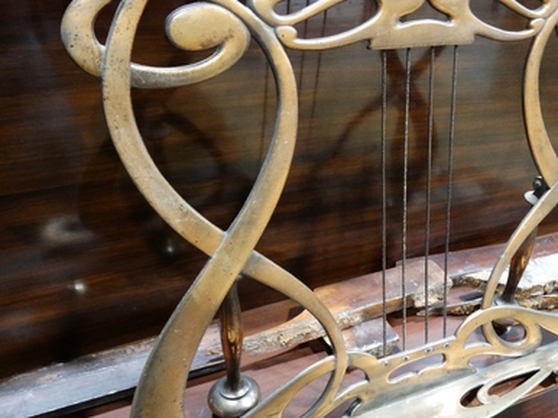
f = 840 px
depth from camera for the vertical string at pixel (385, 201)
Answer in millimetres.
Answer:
674 millimetres.
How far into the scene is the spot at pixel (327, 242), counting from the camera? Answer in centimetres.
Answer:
74.3 centimetres.
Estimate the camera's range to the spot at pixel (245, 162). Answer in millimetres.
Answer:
669 millimetres.
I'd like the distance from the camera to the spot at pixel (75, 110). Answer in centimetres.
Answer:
59.6 centimetres.
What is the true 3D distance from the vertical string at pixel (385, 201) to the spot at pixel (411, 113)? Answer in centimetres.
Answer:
9.4 centimetres.
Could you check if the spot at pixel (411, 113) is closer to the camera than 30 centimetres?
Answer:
No.
